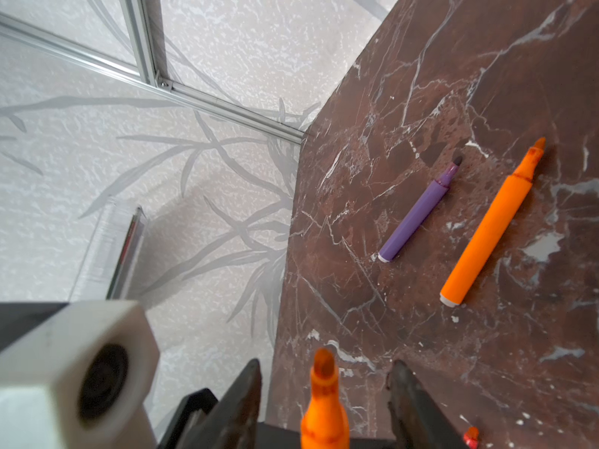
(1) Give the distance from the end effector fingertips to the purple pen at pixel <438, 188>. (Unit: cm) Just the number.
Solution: 18.7
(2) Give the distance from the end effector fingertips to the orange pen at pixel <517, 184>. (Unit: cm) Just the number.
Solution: 16.6
